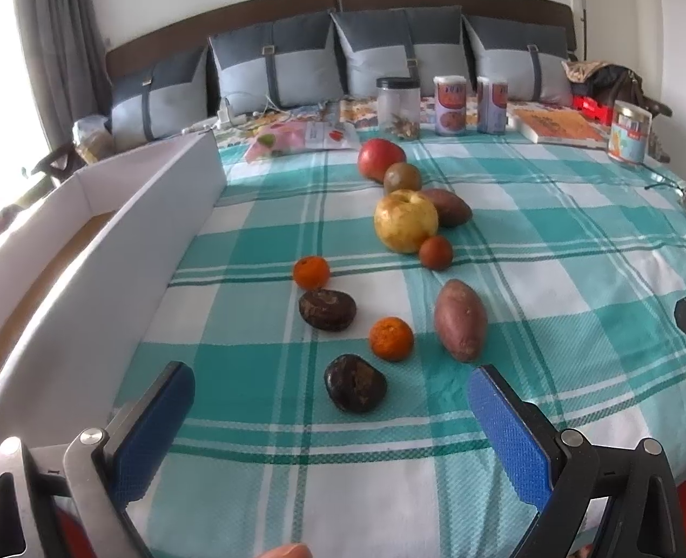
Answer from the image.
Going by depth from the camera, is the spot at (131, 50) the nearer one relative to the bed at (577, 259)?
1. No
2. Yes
1. No
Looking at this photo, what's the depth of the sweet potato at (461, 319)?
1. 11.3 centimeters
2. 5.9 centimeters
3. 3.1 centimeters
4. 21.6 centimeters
4. 21.6 centimeters
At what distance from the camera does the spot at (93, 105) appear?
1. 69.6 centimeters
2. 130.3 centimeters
2. 130.3 centimeters
